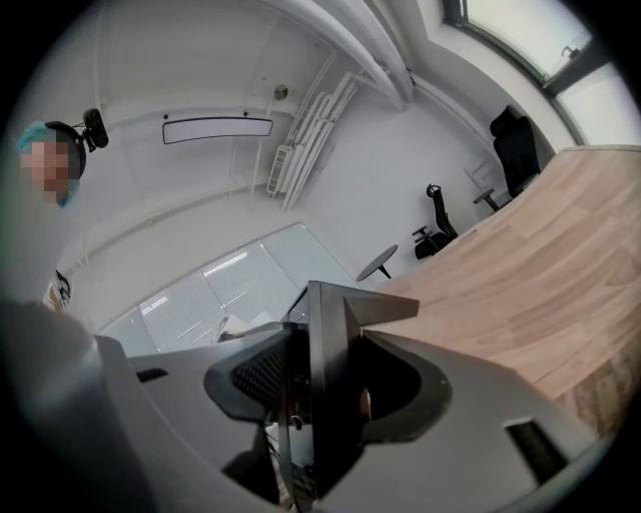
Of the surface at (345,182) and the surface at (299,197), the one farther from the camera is the surface at (299,197).
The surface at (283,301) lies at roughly 2.3 metres from the camera.
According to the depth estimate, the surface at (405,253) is 2.4 metres from the camera.
